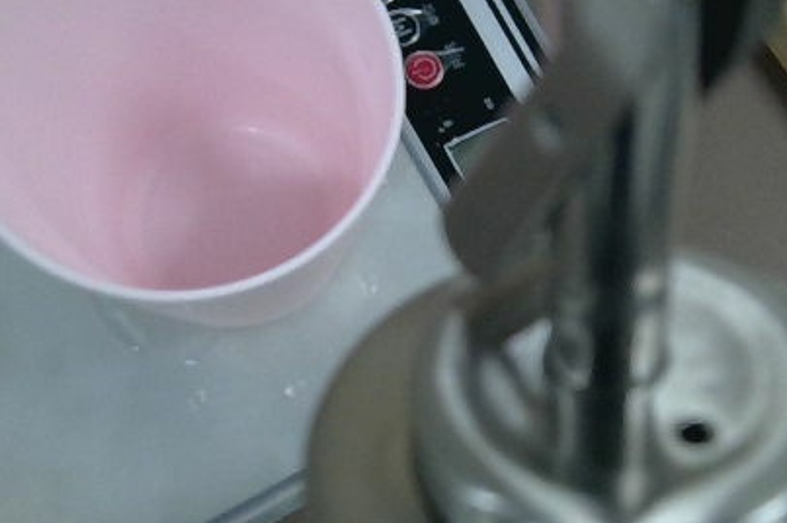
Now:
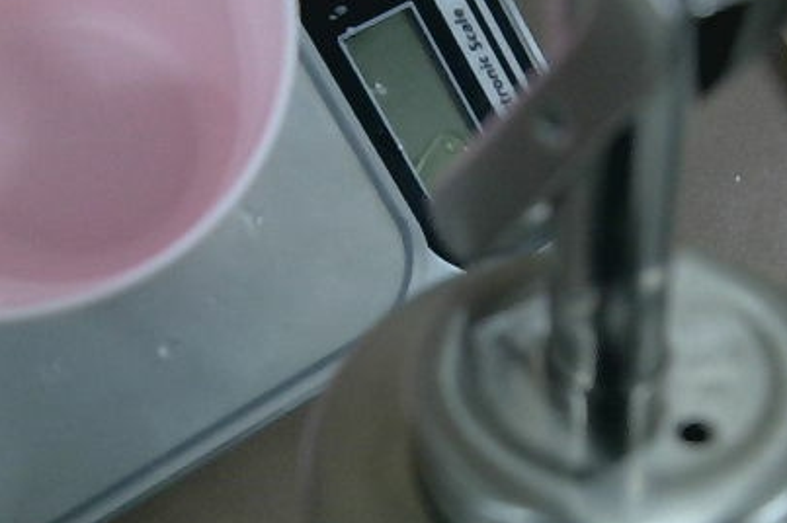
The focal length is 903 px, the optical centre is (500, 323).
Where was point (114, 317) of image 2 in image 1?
[252, 360]
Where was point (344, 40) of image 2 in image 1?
[450, 147]
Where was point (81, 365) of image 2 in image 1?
[222, 399]
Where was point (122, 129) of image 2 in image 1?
[269, 210]
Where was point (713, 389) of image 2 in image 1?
moved
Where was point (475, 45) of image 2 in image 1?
hidden
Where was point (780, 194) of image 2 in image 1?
out of view
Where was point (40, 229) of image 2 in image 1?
[200, 286]
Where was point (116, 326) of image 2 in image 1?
[253, 368]
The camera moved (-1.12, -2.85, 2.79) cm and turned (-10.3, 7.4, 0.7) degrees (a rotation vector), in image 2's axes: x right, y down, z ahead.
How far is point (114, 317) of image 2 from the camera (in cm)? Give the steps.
Same point in image 1: (252, 360)
Lens distortion: small
Without the rotation = (252, 360) rotated by (10.3, -7.4, -0.7) degrees = (118, 199)
Parallax in y = 199 - 317 = -118 px
Pixels from centre = 199 - 323 = -124 px
Depth = (focal length × move down - pixels from centre × move ahead) / parallax = (903 × (-2.85) - (-124) × 2.79) / (-118) = (-2573.55 - (-345.96)) / (-118) = -2227.59 / (-118) = 18.9 cm
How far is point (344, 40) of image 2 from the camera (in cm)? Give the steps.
Same point in image 1: (450, 147)
Lens distortion: small
Without the rotation = (450, 147) rotated by (10.3, -7.4, -0.7) degrees = (322, -33)
Parallax in y = -33 - 40 = -73 px
Pixels from centre = -33 - 323 = -356 px
Depth = (focal length × move down - pixels from centre × move ahead) / parallax = (903 × (-2.85) - (-356) × 2.79) / (-73) = (-2573.55 - (-993.24)) / (-73) = -1580.31 / (-73) = 21.6 cm
